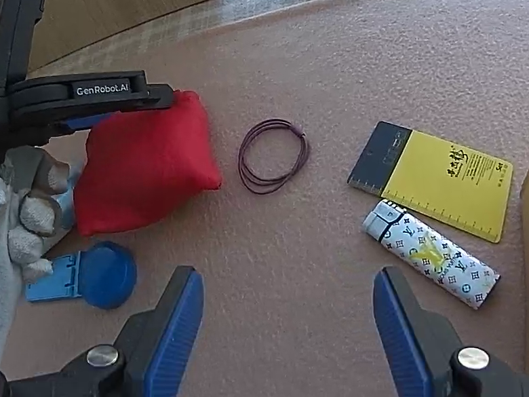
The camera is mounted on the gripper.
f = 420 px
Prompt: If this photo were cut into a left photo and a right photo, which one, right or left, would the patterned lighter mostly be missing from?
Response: left

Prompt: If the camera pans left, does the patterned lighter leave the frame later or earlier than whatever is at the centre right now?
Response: earlier

